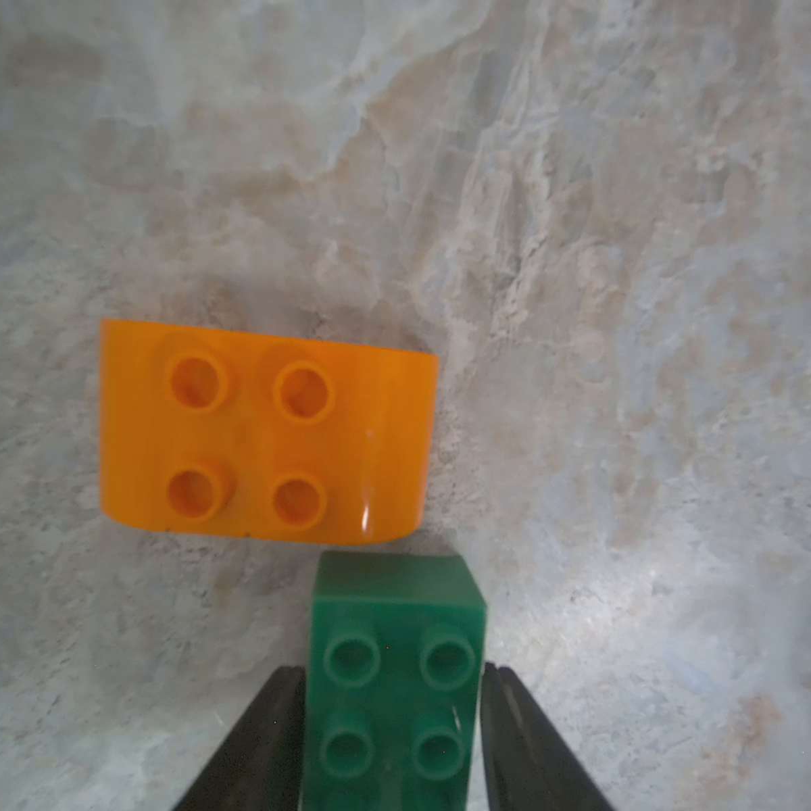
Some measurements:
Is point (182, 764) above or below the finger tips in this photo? below
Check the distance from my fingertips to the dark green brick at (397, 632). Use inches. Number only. 1.0
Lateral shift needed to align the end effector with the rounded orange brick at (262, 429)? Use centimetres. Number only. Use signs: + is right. -2.1
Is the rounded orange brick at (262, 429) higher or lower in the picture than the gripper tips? higher
